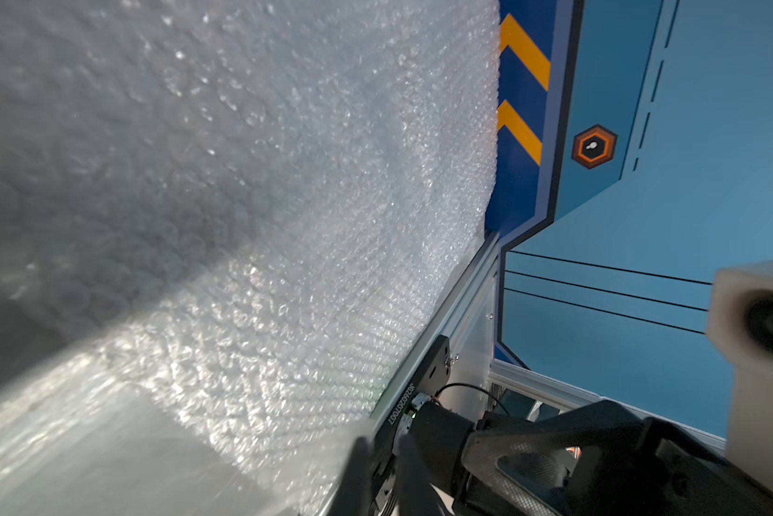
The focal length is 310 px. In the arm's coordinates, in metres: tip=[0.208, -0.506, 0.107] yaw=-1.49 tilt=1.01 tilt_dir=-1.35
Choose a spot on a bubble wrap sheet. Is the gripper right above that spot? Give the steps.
Bubble wrap sheet: at (222, 170)
Spot straight below the gripper: (229, 362)
Error right in the picture ≈ 0.009 m (as if seen from straight overhead; perspective puts the point's pixel left of the landing spot)
Error up in the picture ≈ 0.075 m
Picture right, in the arm's axes = (cos(yaw), sin(yaw)) = (cos(-1.49), sin(-1.49)) = (0.081, -0.997)
Picture up, in the arm's axes = (-sin(yaw), cos(yaw)) = (0.997, 0.081)
Move = error right · picture right + error up · picture up = 0.009 · (0.081, -0.997) + 0.075 · (0.997, 0.081) = (0.076, -0.003) m
Target = tip + move = (0.208, -0.506) + (0.076, -0.003) = (0.284, -0.509) m
Length of the move = √(0.076² + (-0.003)²) = 0.076 m
Lined up (within 0.02 m)? 0.076 ≥ 0.02, so no
